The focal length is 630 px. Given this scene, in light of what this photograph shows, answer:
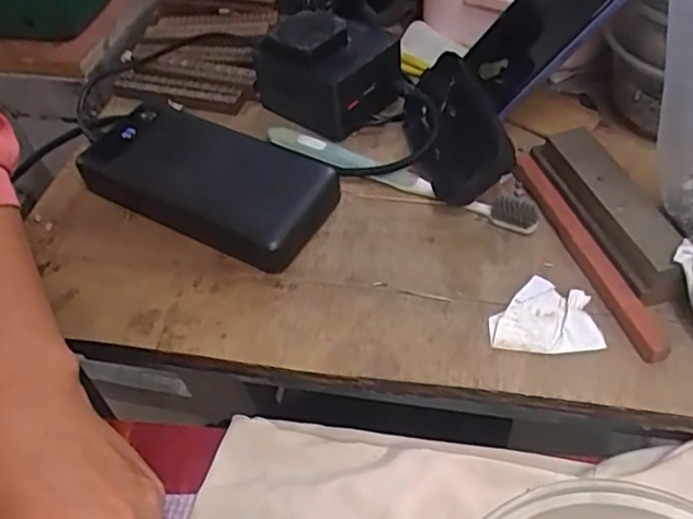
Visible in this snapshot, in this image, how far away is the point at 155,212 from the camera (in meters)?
0.383

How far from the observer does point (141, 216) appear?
1.283 feet

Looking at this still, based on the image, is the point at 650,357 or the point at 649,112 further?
the point at 649,112

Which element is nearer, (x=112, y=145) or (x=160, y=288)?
(x=160, y=288)

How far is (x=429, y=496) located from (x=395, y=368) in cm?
6.1

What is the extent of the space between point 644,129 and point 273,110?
24.9 cm

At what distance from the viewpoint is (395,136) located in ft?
1.422

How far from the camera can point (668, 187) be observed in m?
0.349

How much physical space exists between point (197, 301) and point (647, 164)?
28.4 cm

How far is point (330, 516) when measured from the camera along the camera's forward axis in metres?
0.290

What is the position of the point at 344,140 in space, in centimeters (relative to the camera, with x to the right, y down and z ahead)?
(-0.1, -8.0, 42.4)

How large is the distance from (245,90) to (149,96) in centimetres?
7.4

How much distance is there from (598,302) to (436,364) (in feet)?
0.301

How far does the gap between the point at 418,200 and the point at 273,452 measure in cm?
17.0

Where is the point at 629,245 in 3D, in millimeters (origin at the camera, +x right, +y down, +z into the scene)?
(144, -7, 321)

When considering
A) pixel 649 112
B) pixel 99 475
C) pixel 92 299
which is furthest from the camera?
pixel 649 112

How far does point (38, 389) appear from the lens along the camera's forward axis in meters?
0.271

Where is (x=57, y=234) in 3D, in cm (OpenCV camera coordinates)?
(-17.6, -1.5, 38.5)

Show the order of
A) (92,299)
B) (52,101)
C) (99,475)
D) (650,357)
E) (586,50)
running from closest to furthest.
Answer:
1. (99,475)
2. (650,357)
3. (92,299)
4. (586,50)
5. (52,101)

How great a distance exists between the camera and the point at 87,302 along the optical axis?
350 millimetres

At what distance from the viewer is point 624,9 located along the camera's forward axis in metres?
0.354

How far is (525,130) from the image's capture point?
1.410ft

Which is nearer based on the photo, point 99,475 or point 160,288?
point 99,475
